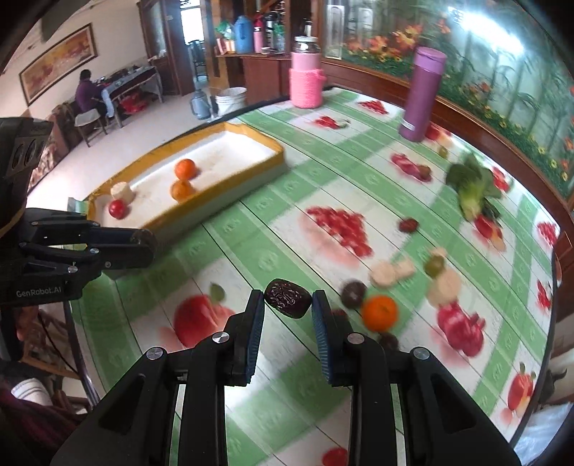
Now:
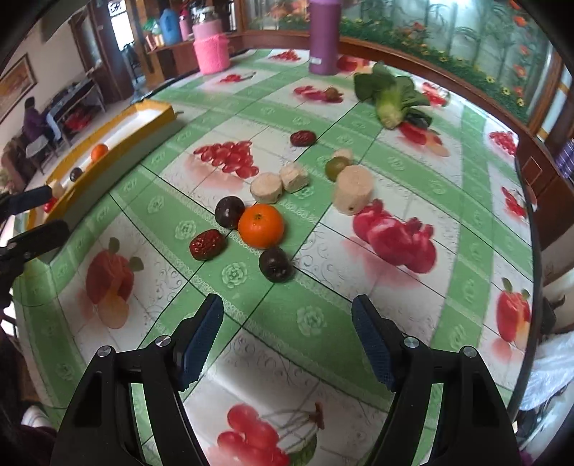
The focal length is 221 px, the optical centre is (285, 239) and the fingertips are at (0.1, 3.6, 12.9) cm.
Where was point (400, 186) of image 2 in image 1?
[470, 283]
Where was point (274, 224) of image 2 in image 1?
[393, 316]
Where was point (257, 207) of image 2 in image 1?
[383, 299]
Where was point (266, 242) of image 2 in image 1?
[381, 328]
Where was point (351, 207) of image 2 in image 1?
[440, 303]
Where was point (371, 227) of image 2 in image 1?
[447, 319]
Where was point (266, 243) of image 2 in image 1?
[381, 329]
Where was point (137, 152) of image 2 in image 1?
[242, 189]
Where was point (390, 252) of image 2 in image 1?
[456, 340]
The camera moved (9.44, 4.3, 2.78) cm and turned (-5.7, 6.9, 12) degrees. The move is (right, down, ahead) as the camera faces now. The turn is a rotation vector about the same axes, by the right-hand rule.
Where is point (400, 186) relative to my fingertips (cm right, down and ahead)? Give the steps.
Same point in image 1: (470, 283)
Lens distortion: too large to triangulate
Depth by eye ≈ 20.7 cm
Right of the camera ≈ 12.2 cm
Down from the camera ≈ -5.6 cm
From the fingertips = (right, down, depth) - fingertips = (12.2, -5.6, 20.7) - (0.1, 3.6, 12.9) = (12.1, -9.2, 7.8) cm
Between the fingers? no
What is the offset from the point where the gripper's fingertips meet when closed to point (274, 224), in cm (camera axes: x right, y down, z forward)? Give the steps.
Same point in image 1: (393, 316)
Lens distortion: too large to triangulate
Depth by eye ≈ 15.9 cm
Right of the camera = (x - centre x) · depth / focal length = (274 - 285) · 15.9 / 221 = -0.8 cm
Down from the camera = (y - centre y) · depth / focal length = (224 - 239) · 15.9 / 221 = -1.1 cm
From the fingertips = (right, down, depth) - fingertips = (-0.8, -1.1, 15.9) - (0.1, 3.6, 12.9) = (-0.9, -4.7, 3.0) cm
Between the fingers? no
